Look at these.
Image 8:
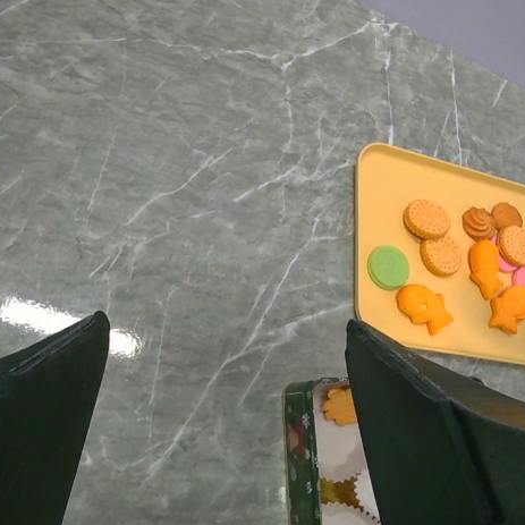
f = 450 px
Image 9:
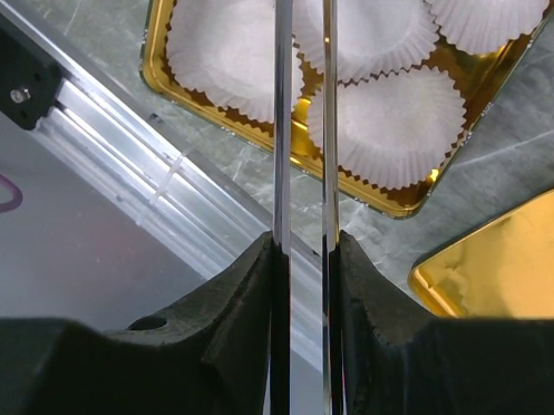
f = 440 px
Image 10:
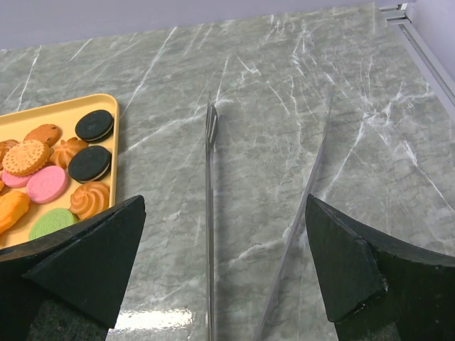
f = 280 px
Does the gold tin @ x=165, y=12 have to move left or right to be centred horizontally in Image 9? right
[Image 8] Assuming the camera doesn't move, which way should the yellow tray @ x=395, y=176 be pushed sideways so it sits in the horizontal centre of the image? left
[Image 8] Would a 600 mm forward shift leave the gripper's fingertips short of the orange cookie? No
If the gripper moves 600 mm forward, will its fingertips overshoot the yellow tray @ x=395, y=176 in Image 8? Yes
